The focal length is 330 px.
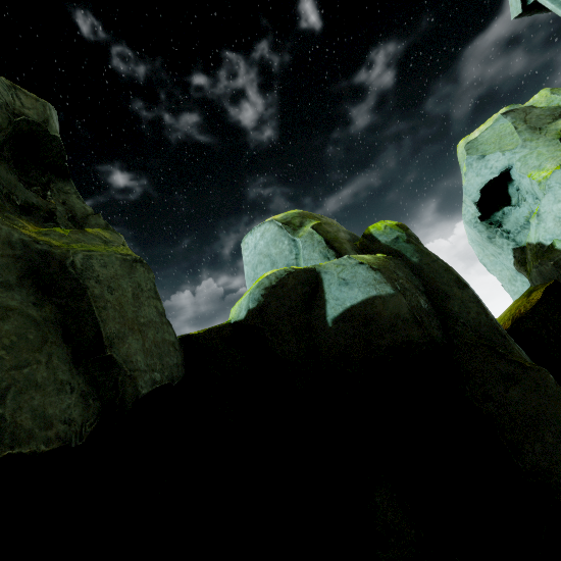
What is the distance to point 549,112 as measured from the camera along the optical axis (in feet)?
19.3

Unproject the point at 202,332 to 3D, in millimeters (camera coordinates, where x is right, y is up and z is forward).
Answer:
(-1046, -688, 4517)

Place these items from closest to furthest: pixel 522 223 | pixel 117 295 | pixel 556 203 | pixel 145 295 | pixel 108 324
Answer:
1. pixel 108 324
2. pixel 117 295
3. pixel 145 295
4. pixel 556 203
5. pixel 522 223

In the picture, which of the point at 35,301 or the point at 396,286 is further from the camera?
the point at 396,286

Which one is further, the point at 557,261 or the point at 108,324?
the point at 557,261

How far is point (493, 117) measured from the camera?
24.2 feet

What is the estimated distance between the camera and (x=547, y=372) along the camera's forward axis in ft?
12.0

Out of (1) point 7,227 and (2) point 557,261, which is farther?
(2) point 557,261

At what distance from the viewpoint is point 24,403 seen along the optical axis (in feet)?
7.68

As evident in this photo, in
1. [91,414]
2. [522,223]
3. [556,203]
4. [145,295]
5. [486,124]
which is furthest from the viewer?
[486,124]

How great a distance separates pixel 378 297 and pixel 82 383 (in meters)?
3.13

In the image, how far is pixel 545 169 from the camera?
16.8ft

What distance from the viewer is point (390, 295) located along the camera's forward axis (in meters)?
3.91

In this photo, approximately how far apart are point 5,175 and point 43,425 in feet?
8.54

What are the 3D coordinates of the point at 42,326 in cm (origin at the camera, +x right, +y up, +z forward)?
(-190, -36, 272)

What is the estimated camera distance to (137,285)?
3.70 meters

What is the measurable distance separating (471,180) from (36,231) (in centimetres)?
717

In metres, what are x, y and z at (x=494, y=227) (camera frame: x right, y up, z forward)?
(4.51, 1.12, 6.64)

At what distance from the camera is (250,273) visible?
6.56m

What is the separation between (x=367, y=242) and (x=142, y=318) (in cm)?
368

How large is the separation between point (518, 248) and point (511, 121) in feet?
8.12

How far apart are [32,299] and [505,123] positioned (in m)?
7.96

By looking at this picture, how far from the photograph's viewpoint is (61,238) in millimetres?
3263
